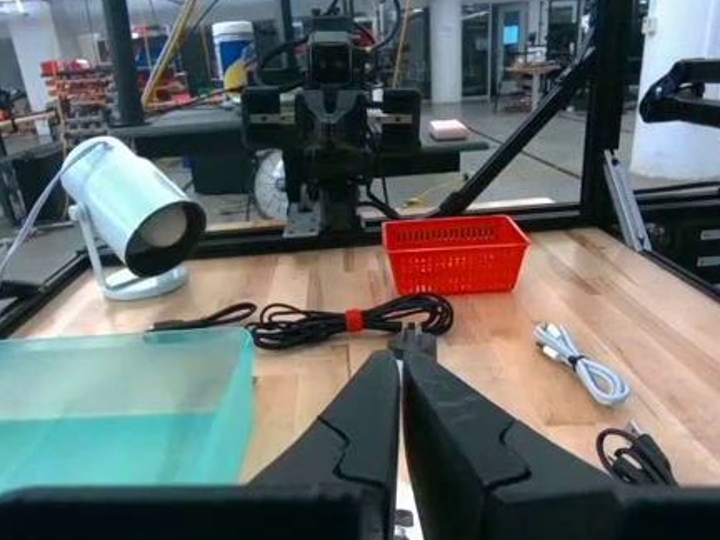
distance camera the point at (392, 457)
~0.065 m
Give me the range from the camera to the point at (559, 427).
~0.362 m
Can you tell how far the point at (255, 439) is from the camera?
~0.371 m
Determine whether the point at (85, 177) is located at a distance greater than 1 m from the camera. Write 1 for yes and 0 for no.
0
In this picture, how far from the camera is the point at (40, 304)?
~0.617 m
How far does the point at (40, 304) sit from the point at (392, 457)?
~0.667 m
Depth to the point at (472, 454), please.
~0.065 m
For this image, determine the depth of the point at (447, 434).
~0.072 m
